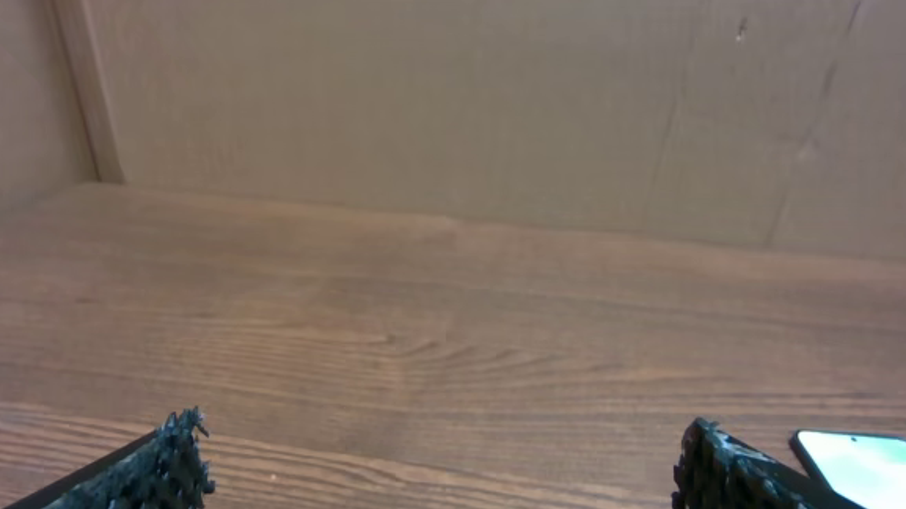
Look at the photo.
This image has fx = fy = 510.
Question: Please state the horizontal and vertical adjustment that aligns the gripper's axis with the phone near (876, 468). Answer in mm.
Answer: right: 258 mm and down: 167 mm

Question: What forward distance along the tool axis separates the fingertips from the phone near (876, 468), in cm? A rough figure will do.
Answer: 15 cm

